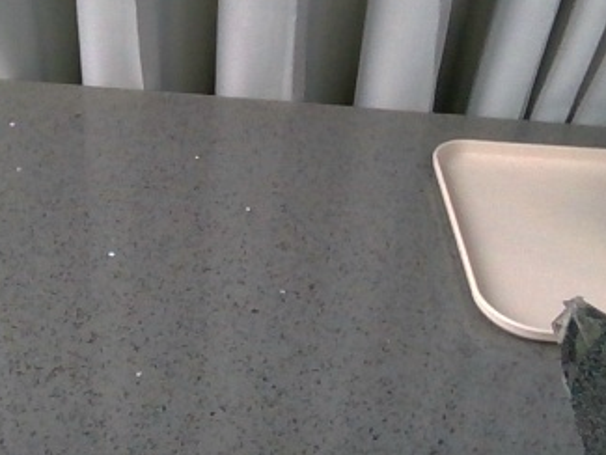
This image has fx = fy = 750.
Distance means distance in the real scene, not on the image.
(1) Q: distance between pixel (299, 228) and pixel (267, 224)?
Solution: 2.2 centimetres
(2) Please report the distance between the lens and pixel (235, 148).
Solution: 61.8 centimetres
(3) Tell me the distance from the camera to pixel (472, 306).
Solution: 48.3 centimetres
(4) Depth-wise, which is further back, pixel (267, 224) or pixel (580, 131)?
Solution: pixel (580, 131)
